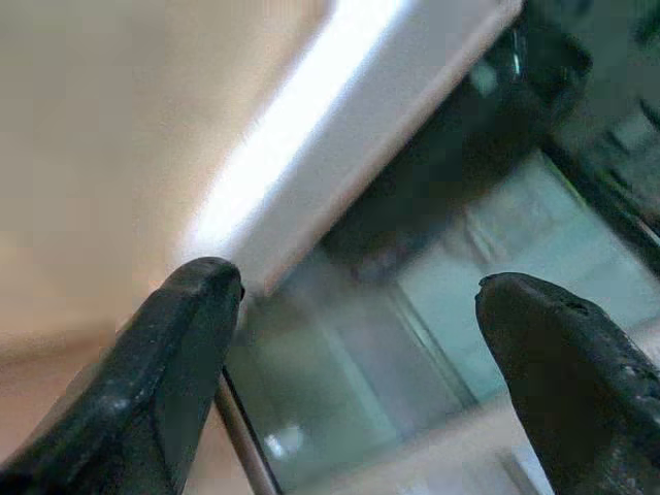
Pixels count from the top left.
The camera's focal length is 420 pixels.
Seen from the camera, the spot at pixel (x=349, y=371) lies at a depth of nine hundred thirty-one millimetres.
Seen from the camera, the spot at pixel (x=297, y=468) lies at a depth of eight hundred eleven millimetres.
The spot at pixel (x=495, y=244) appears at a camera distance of eight hundred fifty-seven millimetres.
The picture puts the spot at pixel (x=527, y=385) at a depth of eighty-three millimetres.
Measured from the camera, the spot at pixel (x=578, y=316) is seventy-two millimetres away.
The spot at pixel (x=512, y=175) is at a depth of eight hundred sixty-five millimetres.
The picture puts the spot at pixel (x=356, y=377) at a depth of nine hundred twenty-nine millimetres.
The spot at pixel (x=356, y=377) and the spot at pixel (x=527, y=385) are eight hundred eighty-nine millimetres apart.
